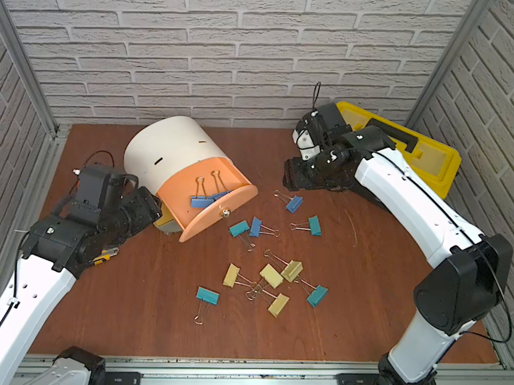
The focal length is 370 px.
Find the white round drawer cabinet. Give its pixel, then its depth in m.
(166, 145), 0.903 m
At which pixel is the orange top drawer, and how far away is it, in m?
(177, 196), 0.843 m
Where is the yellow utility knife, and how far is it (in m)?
(106, 254), 0.935 m
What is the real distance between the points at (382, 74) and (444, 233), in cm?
75.7
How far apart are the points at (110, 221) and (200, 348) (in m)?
0.413
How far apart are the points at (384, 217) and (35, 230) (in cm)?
88.9
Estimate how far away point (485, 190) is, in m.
0.916
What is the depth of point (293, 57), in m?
1.068
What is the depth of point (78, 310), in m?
0.863
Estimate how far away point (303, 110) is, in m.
1.226
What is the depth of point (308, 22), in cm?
98.6
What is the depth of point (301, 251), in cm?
96.4
